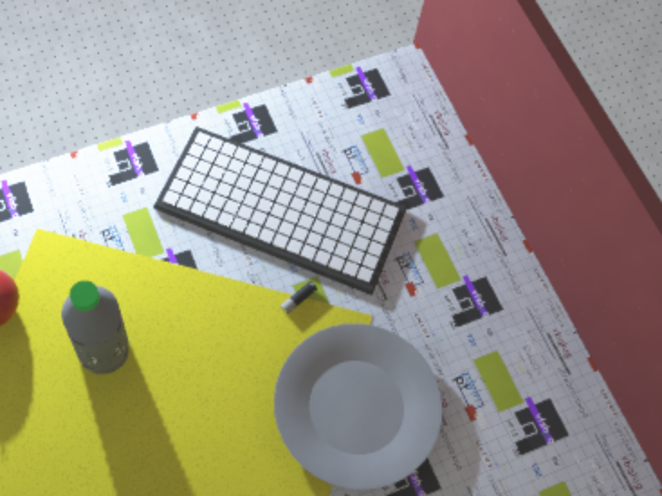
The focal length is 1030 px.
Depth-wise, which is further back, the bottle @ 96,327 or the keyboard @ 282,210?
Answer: keyboard
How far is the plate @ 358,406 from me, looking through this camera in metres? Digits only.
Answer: 1.23
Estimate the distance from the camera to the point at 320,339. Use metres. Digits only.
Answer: 1.25
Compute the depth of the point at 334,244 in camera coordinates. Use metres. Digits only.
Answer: 1.30
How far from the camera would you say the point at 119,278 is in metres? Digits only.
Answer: 1.27
